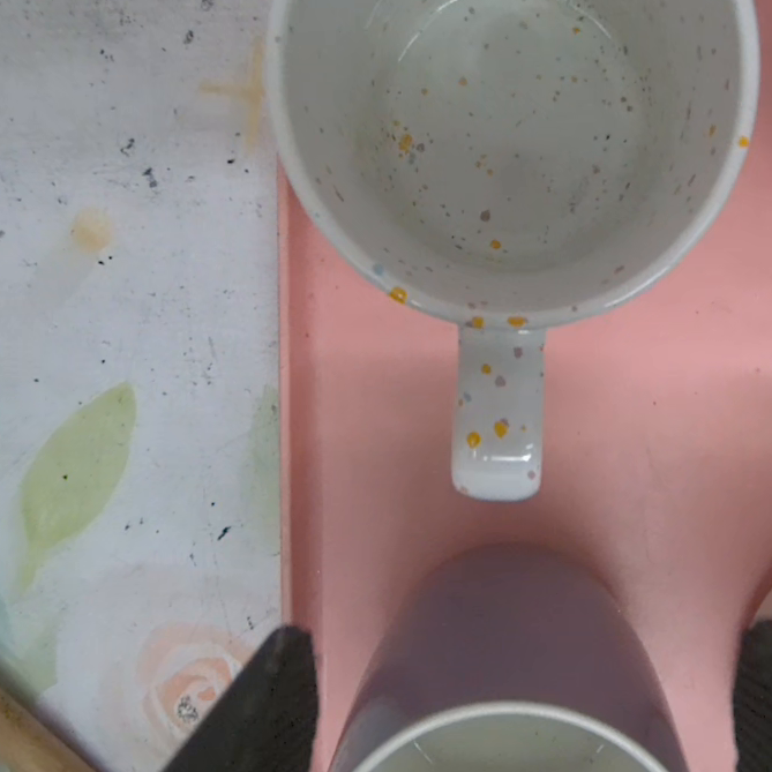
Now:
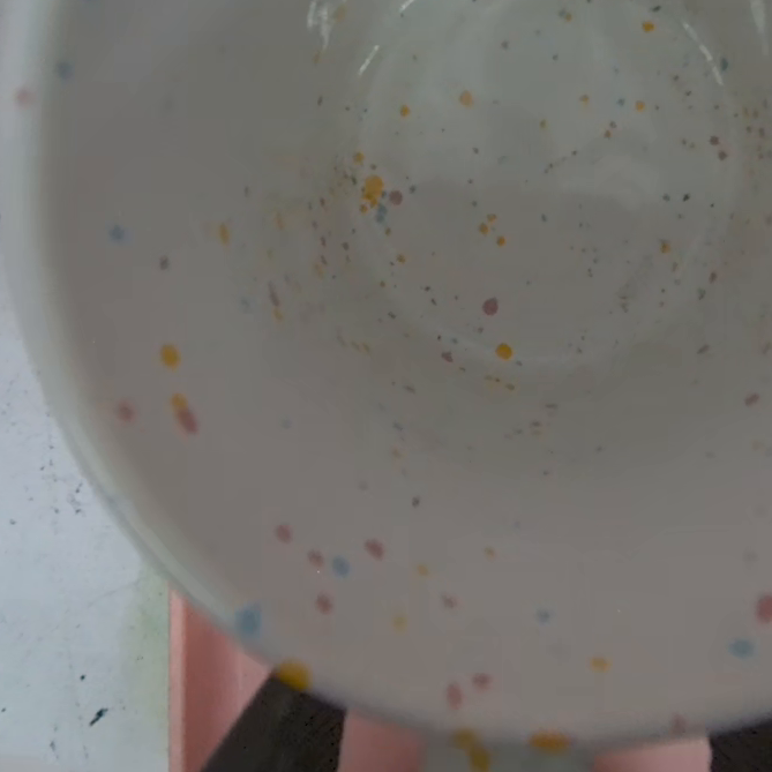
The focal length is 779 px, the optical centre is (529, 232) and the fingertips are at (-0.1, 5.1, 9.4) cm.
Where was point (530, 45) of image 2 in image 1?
[502, 45]
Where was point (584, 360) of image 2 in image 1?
[548, 247]
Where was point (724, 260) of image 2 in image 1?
[634, 174]
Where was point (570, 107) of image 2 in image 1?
[530, 83]
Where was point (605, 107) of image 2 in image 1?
[552, 82]
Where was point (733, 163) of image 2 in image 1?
[636, 112]
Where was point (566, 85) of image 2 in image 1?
[526, 69]
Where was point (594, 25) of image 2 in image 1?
[542, 31]
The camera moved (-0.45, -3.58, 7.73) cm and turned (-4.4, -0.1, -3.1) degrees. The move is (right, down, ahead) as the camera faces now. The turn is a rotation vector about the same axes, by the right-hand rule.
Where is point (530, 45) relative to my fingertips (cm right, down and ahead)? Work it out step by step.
In image 1: (502, 45)
Lens distortion: small, but non-square pixels can throw off triangulation
Depth by eye ≈ 14.3 cm
Right of the camera ≈ 0.0 cm
Down from the camera ≈ -3.2 cm
From the fingertips = (right, down, depth) − fingertips = (0.0, -3.2, 14.3) − (-0.1, 5.1, 9.4) = (0.1, -8.3, 4.9) cm
Between the fingers? no
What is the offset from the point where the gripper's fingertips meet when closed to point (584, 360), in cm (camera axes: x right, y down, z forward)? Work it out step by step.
In image 1: (548, 247)
Lens distortion: small
Without the rotation = (548, 247) rotated by (4.4, 0.1, 3.1) degrees = (550, 188)
Disparity in y = 188 − 360 = -172 px
Pixels from centre = 188 − 232 = -44 px
Depth = (focal length × move down − pixels from centre × move ahead) / disparity = (779 × (-3.58) − (-44) × 7.73) / (-172) = (-2788.82 − (-340.12)) / (-172) = -2448.7 / (-172) = 14.2 cm
Right of the camera = (x − centre x) × depth / focal length = (584 − 529) × 14.2 / 779 = 1.0 cm
Down from the camera = (y − centre y) × depth / focal length = (360 − 232) × 14.2 / 779 = 2.3 cm
From the fingertips = (right, down, depth) − fingertips = (1.0, 2.3, 14.2) − (-0.1, 5.1, 9.4) = (1.1, -2.8, 4.8) cm
Between the fingers? no
